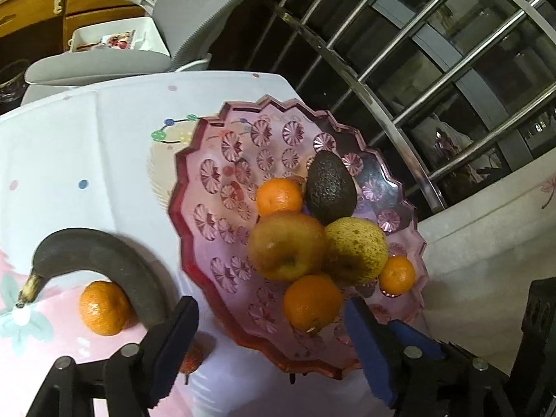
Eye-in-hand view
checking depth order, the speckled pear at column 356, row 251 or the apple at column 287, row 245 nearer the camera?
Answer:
the apple
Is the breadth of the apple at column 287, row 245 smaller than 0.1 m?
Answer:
yes
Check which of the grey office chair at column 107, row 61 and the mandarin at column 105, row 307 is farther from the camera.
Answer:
the grey office chair
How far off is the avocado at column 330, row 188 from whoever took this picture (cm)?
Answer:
24 cm
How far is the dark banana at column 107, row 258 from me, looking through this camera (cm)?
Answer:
16 cm
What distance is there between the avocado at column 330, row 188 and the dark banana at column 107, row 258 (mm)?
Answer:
208 mm
